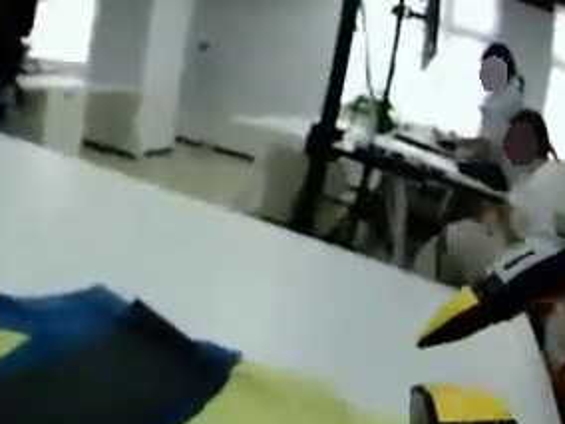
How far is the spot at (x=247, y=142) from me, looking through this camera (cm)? 491.3 cm
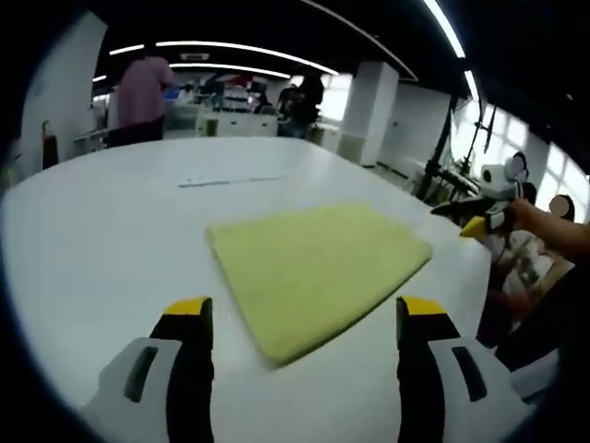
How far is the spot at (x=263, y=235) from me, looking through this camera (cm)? 29.4 cm
